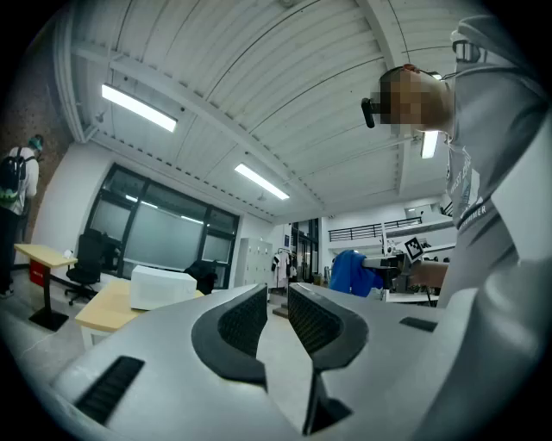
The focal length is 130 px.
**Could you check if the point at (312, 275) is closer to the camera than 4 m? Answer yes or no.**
no

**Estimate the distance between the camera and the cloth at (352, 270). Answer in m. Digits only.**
0.33

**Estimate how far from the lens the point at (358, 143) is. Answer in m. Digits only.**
1.65

